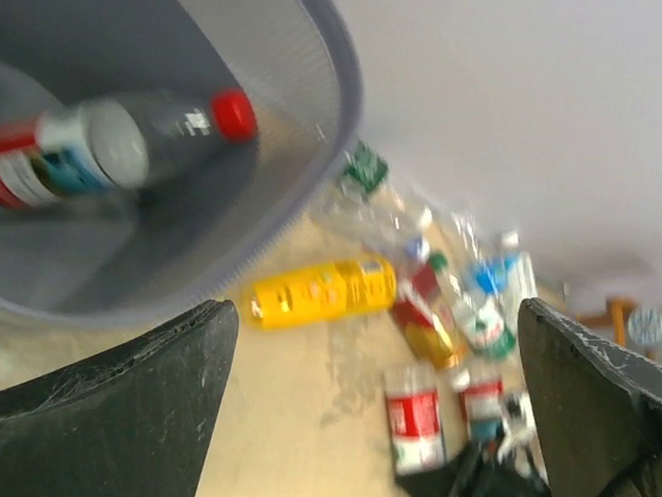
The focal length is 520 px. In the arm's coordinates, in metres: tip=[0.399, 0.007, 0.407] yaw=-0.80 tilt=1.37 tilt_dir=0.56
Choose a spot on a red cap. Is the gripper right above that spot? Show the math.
Red cap: pixel (234, 116)
Where the gripper would land: (31, 404)
Gap right in the picture ≈ 0.030 m
Gap up in the picture ≈ 0.180 m
Picture right, in the arm's axes = (cos(yaw), sin(yaw)) = (cos(-0.80), sin(-0.80)) = (0.697, -0.717)
Picture up, in the arm's axes = (-sin(yaw), cos(yaw)) = (0.717, 0.697)
Move = gap right × picture right + gap up × picture up = 0.030 × (0.697, -0.717) + 0.180 × (0.717, 0.697) = (0.150, 0.104) m
New position = tip + move = (0.399, 0.007) + (0.150, 0.104) = (0.549, 0.111) m
Distance to move = √(0.150² + 0.104²) = 0.183 m
Lined up (within 0.02 m)? 0.183 ≥ 0.02, so no
